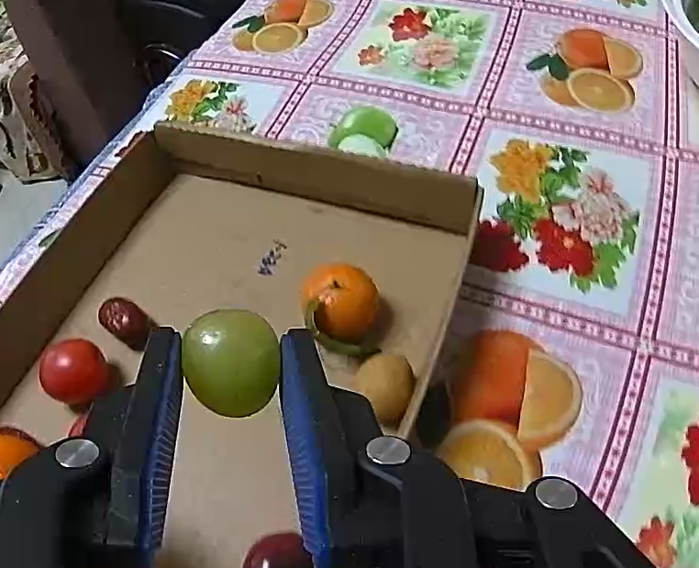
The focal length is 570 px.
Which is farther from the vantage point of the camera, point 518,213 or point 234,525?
point 518,213

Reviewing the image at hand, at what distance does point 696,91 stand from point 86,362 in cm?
39.2

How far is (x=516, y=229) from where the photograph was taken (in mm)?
283

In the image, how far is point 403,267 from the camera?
27.8cm

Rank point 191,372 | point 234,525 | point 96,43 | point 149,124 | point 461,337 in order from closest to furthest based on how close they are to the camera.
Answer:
point 191,372
point 234,525
point 461,337
point 149,124
point 96,43

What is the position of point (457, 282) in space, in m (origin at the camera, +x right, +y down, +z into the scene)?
(0.045, 0.000, 0.231)

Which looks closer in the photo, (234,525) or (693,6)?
(234,525)

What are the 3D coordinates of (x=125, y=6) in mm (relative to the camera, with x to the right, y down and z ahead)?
(-536, -681, 1190)

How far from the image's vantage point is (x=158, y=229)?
31.9cm

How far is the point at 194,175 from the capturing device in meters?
0.34

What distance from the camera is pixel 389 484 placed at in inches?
3.22

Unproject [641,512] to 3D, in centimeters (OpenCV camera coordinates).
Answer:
(12.3, 9.5, 19.5)

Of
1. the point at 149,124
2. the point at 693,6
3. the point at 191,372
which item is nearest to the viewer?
the point at 191,372

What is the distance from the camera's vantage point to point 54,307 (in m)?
0.28

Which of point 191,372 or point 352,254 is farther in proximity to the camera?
point 352,254

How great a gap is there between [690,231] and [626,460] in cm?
12.4

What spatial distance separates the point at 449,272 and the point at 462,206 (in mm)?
32

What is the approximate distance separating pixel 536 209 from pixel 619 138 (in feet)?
0.25

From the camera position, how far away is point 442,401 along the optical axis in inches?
9.47

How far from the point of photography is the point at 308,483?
0.09 m

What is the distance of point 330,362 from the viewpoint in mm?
254

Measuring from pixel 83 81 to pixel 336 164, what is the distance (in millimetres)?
1220

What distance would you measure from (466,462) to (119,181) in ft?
0.80
